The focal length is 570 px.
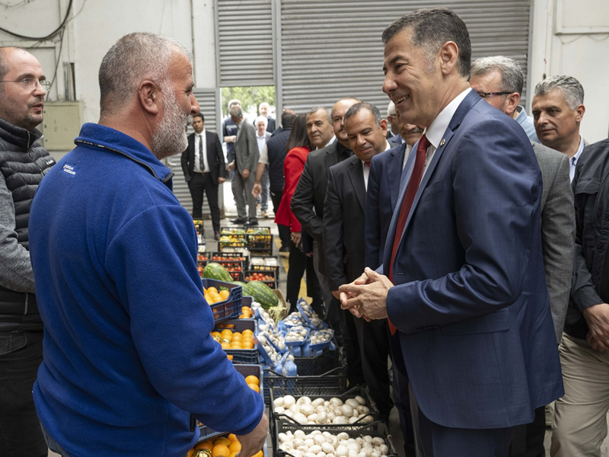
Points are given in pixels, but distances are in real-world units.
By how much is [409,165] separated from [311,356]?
243cm

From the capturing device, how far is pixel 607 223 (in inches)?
98.7

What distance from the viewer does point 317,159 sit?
15.3 feet

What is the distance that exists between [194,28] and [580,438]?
10572mm

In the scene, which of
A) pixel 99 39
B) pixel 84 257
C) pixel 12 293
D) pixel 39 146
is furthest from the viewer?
pixel 99 39

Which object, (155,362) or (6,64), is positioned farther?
(6,64)

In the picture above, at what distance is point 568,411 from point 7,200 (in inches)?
97.1

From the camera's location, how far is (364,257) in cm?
361

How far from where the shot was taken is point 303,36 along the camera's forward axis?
458 inches

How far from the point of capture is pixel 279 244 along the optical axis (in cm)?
937

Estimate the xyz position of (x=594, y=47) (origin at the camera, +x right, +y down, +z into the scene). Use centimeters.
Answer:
(574, -361, 1192)

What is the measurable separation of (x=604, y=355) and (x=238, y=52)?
10.2m

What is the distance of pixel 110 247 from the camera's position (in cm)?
126

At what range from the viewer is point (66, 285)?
135cm

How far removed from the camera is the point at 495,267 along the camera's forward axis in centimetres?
164

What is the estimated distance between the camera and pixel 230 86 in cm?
1170

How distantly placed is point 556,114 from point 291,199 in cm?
220

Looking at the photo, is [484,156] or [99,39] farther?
[99,39]

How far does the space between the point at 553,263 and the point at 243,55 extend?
32.8ft

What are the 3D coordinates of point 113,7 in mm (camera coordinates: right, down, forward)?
(-3790, -4380, 11008)

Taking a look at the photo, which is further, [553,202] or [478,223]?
[553,202]

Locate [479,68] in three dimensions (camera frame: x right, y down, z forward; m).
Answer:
(0.89, -0.82, 3.00)

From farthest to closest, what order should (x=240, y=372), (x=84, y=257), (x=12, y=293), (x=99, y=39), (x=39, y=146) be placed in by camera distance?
(x=99, y=39) > (x=240, y=372) > (x=39, y=146) > (x=12, y=293) > (x=84, y=257)
